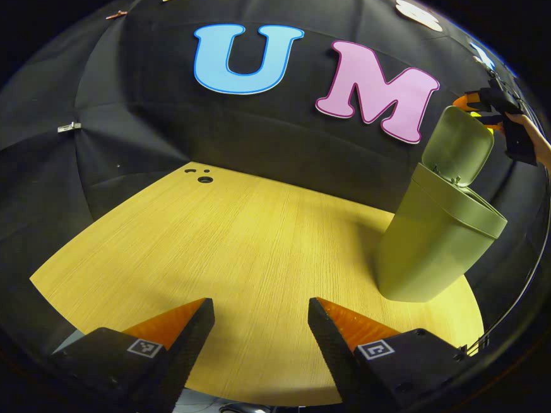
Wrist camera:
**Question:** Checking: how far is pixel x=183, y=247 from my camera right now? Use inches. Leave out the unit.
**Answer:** 15.2

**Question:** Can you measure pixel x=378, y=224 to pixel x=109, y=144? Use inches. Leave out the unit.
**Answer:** 42.3

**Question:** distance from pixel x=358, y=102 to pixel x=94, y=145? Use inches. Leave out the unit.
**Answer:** 36.7

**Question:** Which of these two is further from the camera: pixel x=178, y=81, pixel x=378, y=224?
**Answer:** pixel x=378, y=224

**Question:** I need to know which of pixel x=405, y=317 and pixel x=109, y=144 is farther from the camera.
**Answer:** pixel x=109, y=144

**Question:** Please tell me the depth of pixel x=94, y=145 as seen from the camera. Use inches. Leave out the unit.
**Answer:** 19.6

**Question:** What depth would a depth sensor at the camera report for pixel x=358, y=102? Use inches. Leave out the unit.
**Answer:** 19.3

